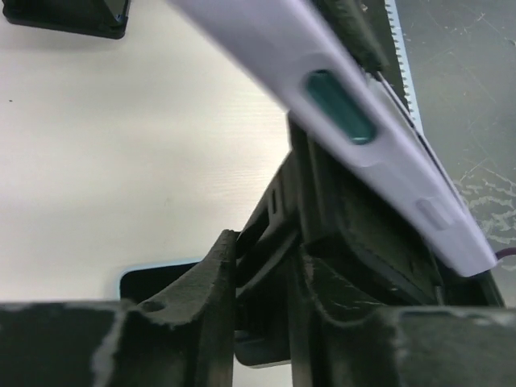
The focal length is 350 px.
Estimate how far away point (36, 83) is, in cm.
33.8
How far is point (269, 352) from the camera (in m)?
0.148
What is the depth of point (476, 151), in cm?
41.7
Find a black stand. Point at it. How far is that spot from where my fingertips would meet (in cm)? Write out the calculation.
Where the fingertips would meet: pixel (263, 238), depth ≈ 14.9 cm
Black stand: pixel (95, 18), depth ≈ 35.5 cm
Forward = object depth - fingertip depth = 35.5 - 14.9 = 20.6 cm
Right of the fingertips ≈ -17.6 cm
Down from the fingertips ≈ -20.1 cm
Distance = sqrt(forward^2 + right^2 + down^2) = sqrt(20.6^2 + (-17.6)^2 + (-20.1)^2) = 33.7 cm
